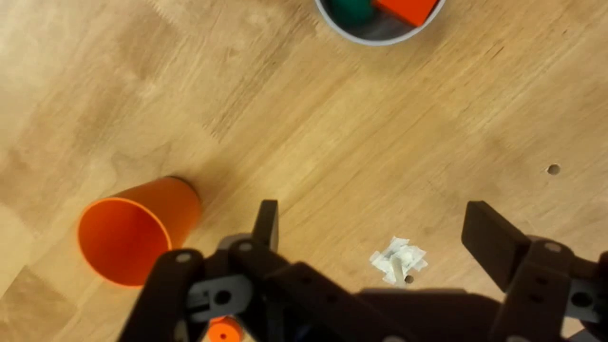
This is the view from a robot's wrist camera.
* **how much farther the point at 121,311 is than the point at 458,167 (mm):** 93
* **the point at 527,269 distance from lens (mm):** 96
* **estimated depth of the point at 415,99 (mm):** 288
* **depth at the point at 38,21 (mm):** 305
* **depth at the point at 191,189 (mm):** 331
